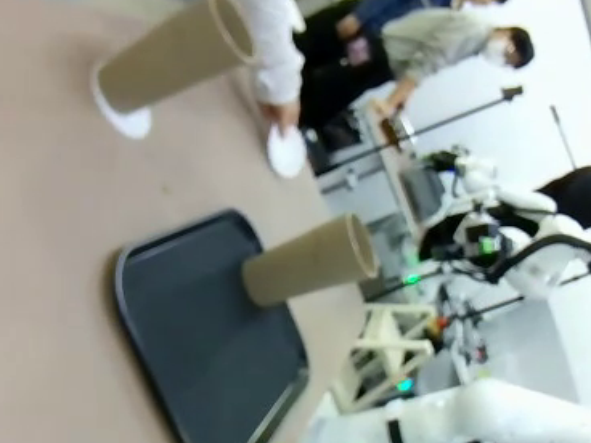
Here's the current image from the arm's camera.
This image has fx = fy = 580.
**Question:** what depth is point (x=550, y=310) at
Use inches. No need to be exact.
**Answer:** I'd say 103 in.

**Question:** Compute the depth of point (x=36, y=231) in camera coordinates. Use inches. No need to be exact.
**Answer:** Its depth is about 18 in.

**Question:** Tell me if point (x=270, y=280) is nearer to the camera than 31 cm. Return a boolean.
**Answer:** False

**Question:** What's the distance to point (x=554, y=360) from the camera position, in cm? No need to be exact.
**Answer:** I'd estimate 243 cm.

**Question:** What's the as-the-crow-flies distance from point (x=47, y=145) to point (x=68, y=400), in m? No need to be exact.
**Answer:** Estimated: 0.23 m.

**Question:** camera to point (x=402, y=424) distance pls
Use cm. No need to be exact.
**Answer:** I'd estimate 102 cm.

